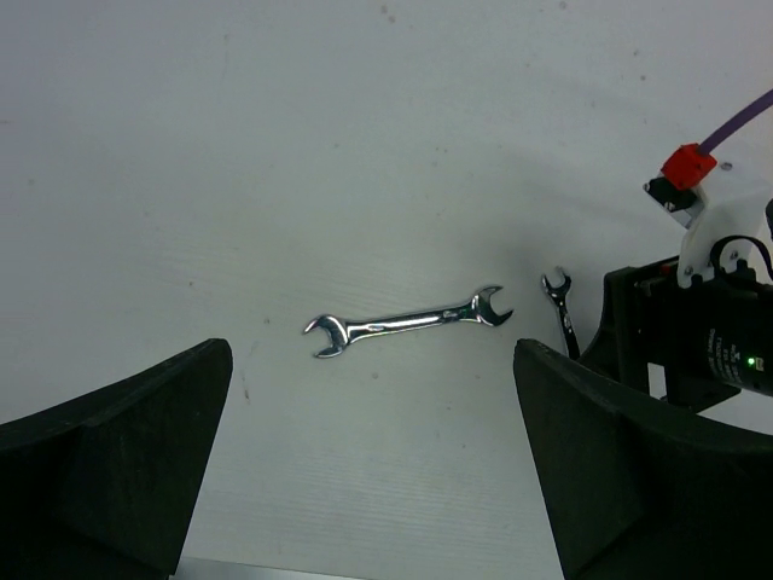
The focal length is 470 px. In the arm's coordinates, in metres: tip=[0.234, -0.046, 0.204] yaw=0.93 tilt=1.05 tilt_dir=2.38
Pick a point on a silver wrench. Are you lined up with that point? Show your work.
Silver wrench: at (344, 332)
Where the gripper would land if it went straight down: (322, 361)
Error right in the picture ≈ 0.017 m
Error up in the picture ≈ 0.021 m
Picture right, in the arm's axes = (cos(yaw), sin(yaw)) = (cos(0.93), sin(0.93)) = (0.598, 0.802)
Picture up, in the arm's axes = (-sin(yaw), cos(yaw)) = (-0.802, 0.598)
Move = error right × picture right + error up × picture up = 0.017 × (0.598, 0.802) + 0.021 × (-0.802, 0.598) = (-0.007, 0.026) m
Goal = tip + move = (0.234, -0.046) + (-0.007, 0.026) = (0.227, -0.020) m
Distance to move = √((-0.007)² + 0.026²) = 0.027 m
Lined up (within 0.02 m)? 0.027 ≥ 0.02, so no
